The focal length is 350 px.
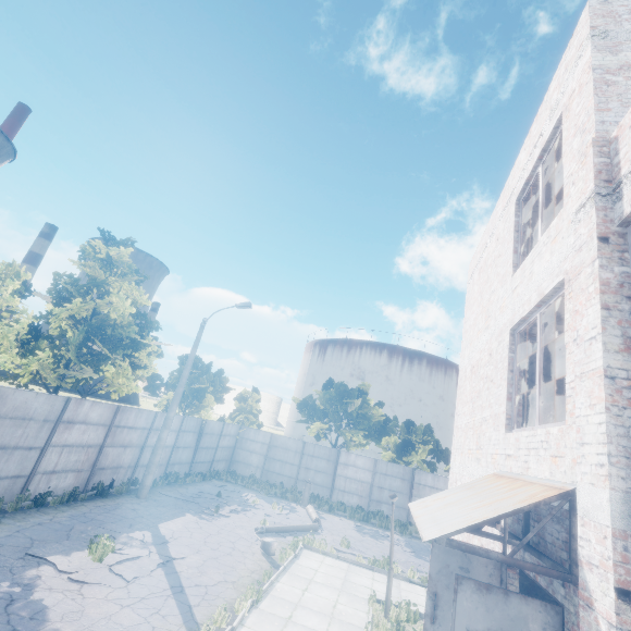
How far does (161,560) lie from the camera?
10.6 m

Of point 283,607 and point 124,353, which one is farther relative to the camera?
point 124,353

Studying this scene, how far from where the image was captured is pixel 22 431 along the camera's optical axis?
40.3ft

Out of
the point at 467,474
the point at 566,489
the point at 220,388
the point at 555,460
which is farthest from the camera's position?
the point at 220,388

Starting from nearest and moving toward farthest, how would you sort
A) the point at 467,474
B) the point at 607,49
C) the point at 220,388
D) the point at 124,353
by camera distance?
the point at 607,49 → the point at 467,474 → the point at 124,353 → the point at 220,388

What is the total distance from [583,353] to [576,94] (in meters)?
4.78

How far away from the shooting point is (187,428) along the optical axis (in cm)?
2273

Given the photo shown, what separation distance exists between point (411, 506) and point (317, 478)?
905 inches

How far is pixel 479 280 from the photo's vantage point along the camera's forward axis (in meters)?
11.9

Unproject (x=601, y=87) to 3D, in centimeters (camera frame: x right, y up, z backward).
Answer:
(435, 347, -511)

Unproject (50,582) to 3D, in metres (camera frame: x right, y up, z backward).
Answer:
(-6.19, -6.25, -8.47)

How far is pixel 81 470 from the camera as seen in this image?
1503 cm

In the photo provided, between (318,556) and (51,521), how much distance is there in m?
9.63

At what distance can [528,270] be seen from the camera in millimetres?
6919

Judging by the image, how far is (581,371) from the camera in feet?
13.0

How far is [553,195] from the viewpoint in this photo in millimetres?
8591

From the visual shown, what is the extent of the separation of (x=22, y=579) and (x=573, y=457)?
38.0 ft

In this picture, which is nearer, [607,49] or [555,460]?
[555,460]

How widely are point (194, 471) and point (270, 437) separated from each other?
6967mm

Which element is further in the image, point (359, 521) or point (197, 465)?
point (197, 465)

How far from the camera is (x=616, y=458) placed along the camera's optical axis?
3.26 meters

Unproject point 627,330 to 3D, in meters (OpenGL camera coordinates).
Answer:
(3.31, -0.15, -3.62)

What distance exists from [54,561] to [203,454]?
16000mm
